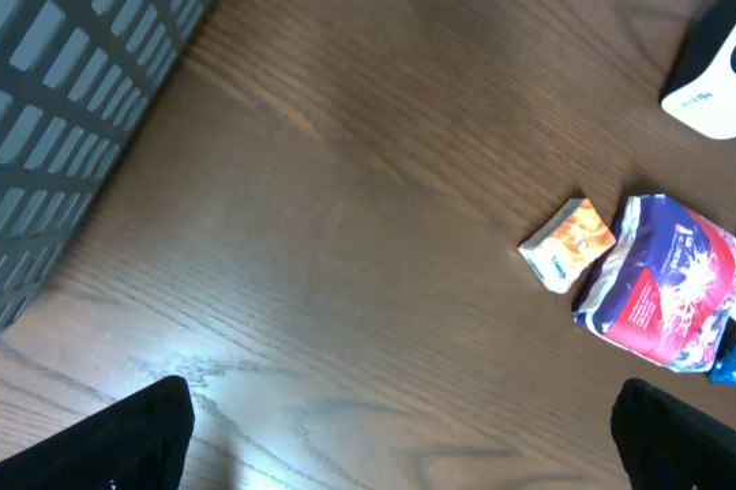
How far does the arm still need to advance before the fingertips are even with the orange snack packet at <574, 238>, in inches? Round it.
Approx. 11 inches.
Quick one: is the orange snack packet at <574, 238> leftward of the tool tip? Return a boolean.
False
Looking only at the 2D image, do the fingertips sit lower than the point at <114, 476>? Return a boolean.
False.
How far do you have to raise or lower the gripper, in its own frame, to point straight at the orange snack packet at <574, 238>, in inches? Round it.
4 inches down.
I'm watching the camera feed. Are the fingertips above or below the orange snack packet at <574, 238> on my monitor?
Below.
